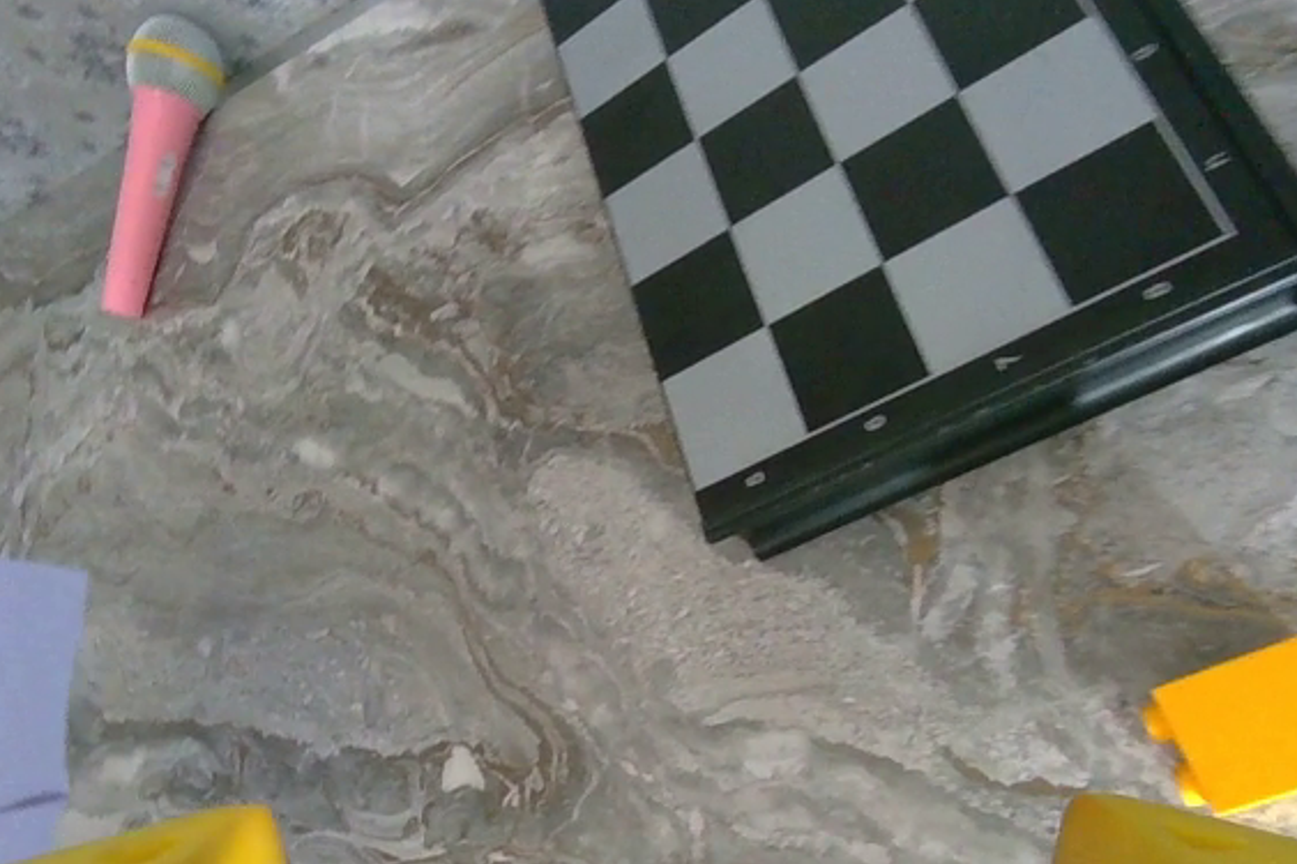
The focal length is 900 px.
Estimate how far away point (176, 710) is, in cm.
45.0
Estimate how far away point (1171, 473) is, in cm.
25.6
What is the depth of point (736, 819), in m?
0.298
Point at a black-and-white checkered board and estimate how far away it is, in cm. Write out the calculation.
Pixel: (881, 164)
Edges: (616, 233), (1140, 71)
Size in pixels = sqrt((1140 - 616)^2 + (233 - 71)^2) = 548 px
Physical size: about 16.6 cm
Depth = focal length * physical size / size in pixels = 900 * 16.6 / 548 = 27.3 cm
